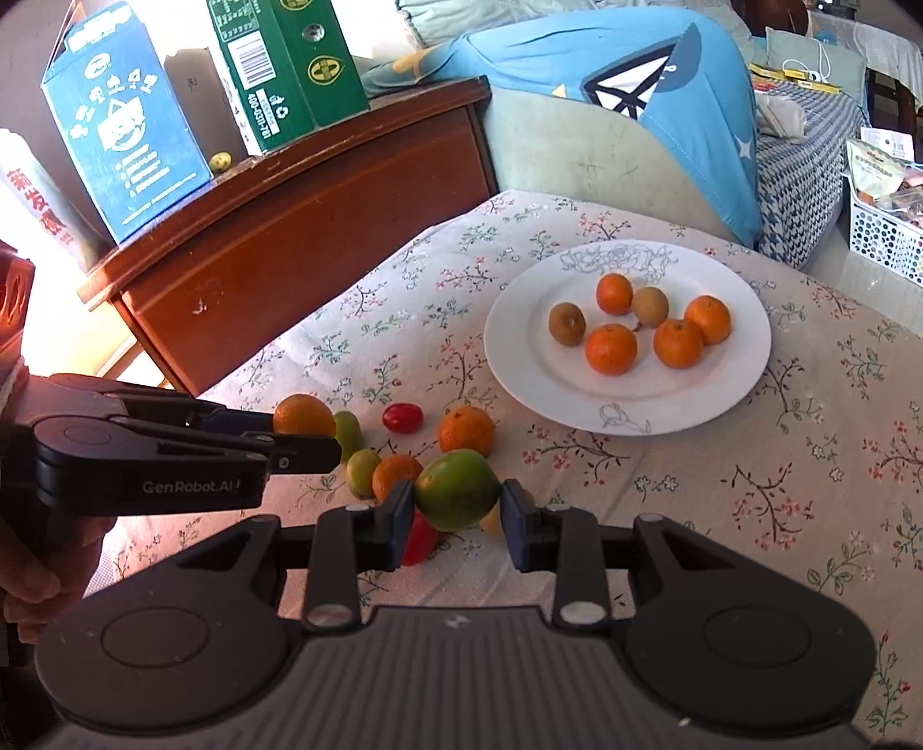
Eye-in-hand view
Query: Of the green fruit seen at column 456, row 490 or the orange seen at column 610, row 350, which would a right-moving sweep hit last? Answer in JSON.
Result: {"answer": "the orange"}
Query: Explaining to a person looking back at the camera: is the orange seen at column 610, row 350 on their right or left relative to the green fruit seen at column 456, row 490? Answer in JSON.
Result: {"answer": "left"}
